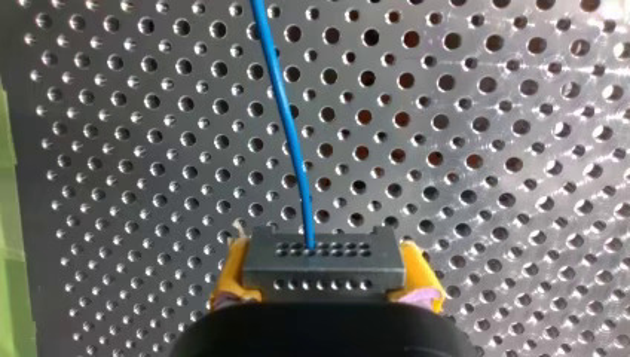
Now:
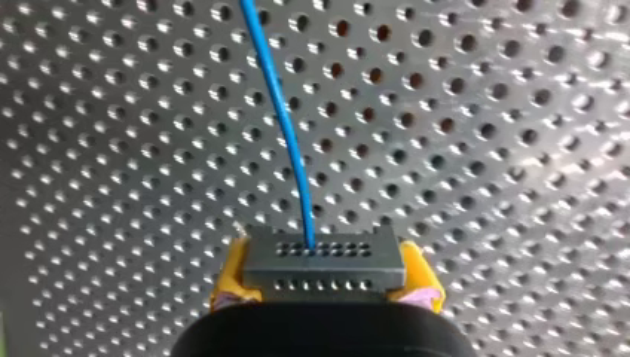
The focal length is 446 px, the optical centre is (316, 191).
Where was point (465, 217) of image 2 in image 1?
[468, 212]
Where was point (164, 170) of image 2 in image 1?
[172, 187]
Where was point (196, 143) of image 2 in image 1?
[202, 158]
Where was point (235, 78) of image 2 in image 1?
[235, 92]
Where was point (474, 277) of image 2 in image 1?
[482, 270]
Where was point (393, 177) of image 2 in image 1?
[394, 178]
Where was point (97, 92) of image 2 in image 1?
[101, 115]
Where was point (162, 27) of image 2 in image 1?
[162, 47]
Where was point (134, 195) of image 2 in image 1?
[143, 214]
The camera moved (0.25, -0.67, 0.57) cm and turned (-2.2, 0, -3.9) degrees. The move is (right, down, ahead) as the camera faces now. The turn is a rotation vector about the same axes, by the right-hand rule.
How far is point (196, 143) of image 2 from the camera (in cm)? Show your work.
In image 1: (202, 158)
Lens distortion: small
Corrected for the turn = (202, 158) rotated by (2.2, 0, 3.9) degrees = (205, 133)
Disparity in y = 133 - 143 = -10 px
Pixels from centre = 133 - 191 = -58 px
Depth = (focal length × move down - pixels from centre × move ahead) / disparity = (446 × (-0.67) - (-58) × 0.57) / (-10) = (-298.82 - (-33.06)) / (-10) = -265.76 / (-10) = 26.6 cm
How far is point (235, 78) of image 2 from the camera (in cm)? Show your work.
In image 1: (235, 92)
Lens distortion: small
Corrected for the turn = (235, 92) rotated by (2.2, 0, 3.9) degrees = (242, 69)
Disparity in y = 69 - 78 = -9 px, too small to triangulate
Depth ≈ 23.9 cm
